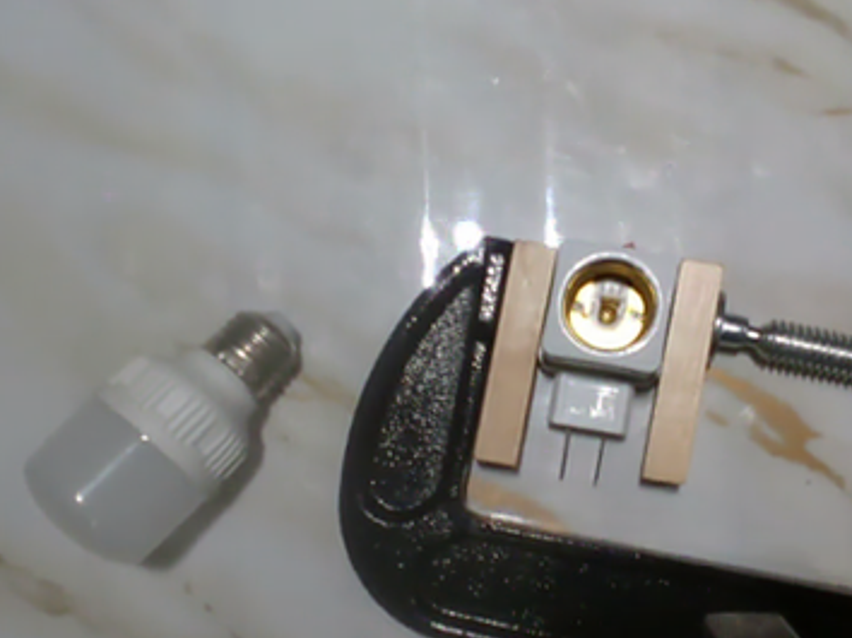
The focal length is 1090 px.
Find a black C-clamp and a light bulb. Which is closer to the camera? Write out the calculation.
Black C-clamp: pixel (472, 552), depth ≈ 36.7 cm
Light bulb: pixel (160, 434), depth ≈ 33.2 cm
Comparison: 33.2 < 36.7
Answer: light bulb
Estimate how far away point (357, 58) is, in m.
0.39
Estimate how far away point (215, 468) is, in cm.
34.4
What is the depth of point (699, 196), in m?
0.39
